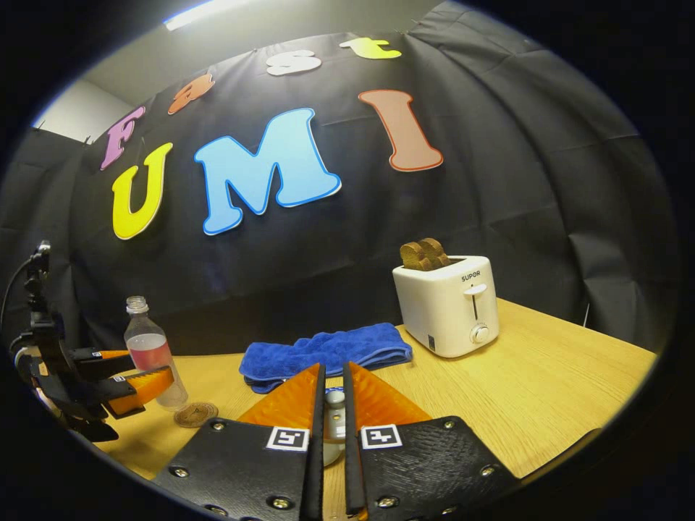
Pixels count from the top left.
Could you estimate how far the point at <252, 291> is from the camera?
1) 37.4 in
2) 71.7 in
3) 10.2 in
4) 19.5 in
4
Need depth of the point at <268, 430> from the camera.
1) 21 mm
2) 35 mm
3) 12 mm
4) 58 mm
4
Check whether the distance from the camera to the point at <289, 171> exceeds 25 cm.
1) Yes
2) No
1
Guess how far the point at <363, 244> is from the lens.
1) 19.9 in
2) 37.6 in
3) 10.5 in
1
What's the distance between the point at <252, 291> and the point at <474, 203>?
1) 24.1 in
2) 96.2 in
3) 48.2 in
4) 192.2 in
1
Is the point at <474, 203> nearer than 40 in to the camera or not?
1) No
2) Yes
2
